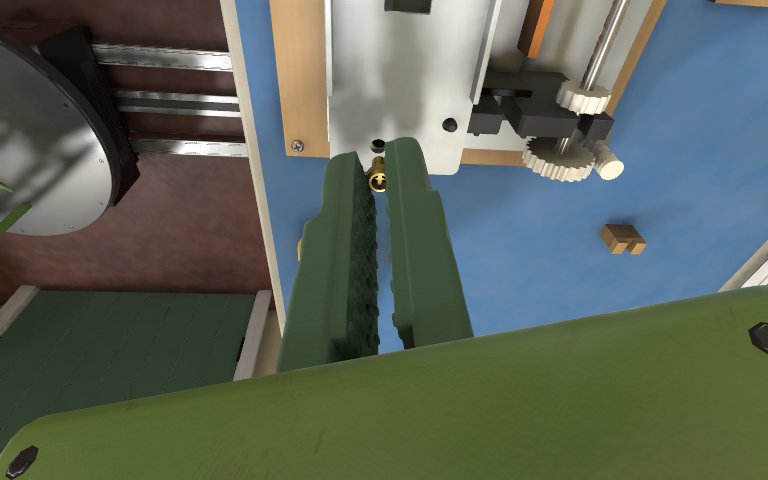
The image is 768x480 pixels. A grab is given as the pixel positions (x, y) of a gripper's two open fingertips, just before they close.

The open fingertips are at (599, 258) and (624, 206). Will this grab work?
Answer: Yes

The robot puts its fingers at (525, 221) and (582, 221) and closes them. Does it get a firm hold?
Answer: No

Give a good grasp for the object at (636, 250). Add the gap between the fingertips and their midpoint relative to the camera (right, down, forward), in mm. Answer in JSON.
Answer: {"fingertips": [[581, 220], [654, 244]], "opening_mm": 66, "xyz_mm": [165, -5, 270]}

